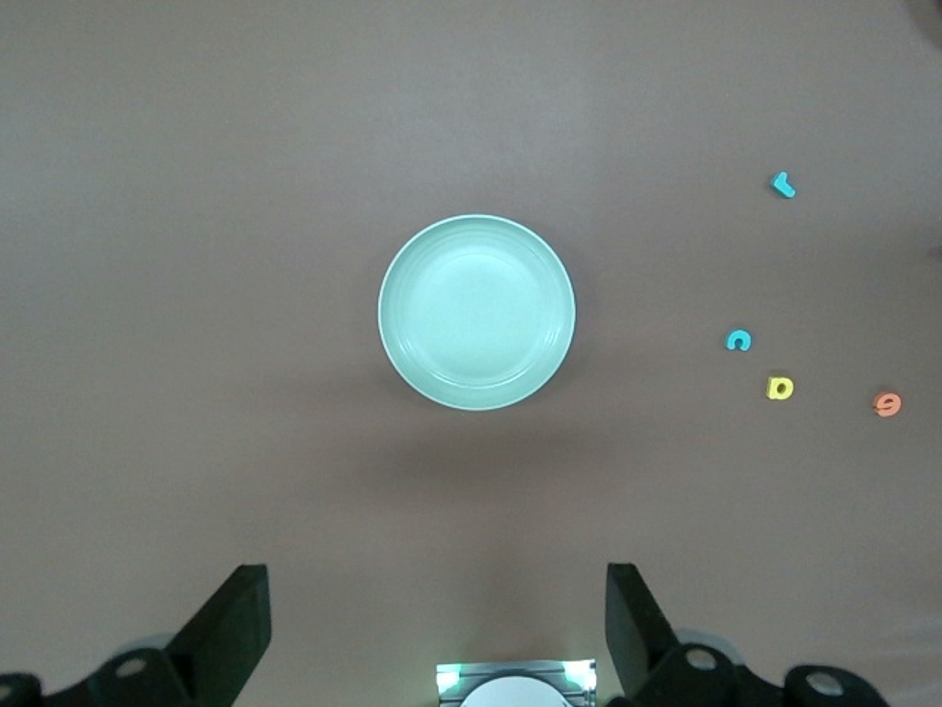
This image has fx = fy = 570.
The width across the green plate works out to 195 millimetres.
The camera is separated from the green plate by 582 millimetres.
